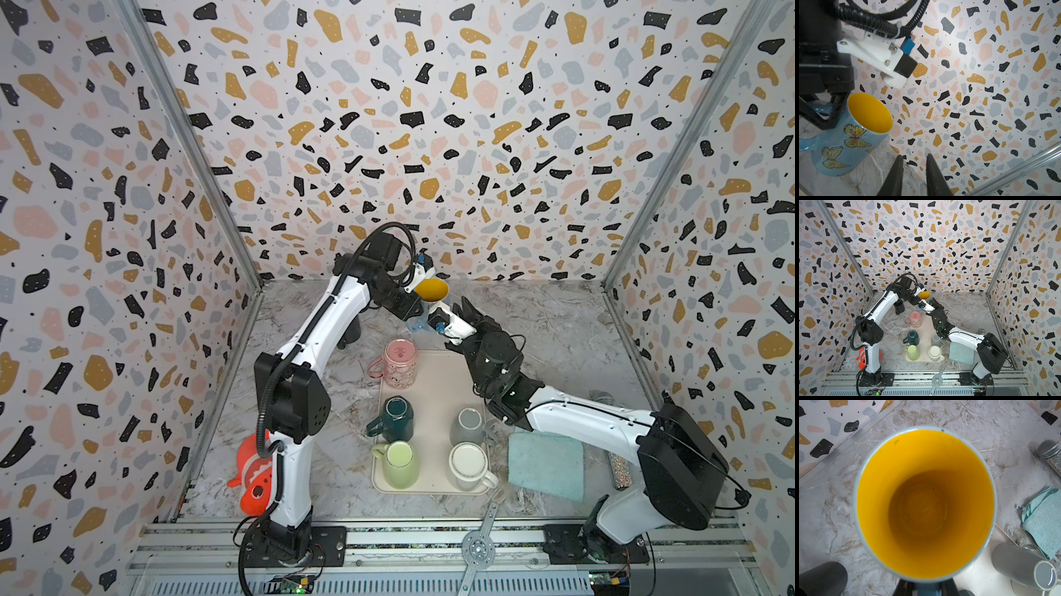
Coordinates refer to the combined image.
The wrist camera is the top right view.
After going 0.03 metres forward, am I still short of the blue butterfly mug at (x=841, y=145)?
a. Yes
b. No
a
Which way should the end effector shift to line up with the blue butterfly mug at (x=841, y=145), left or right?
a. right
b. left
b
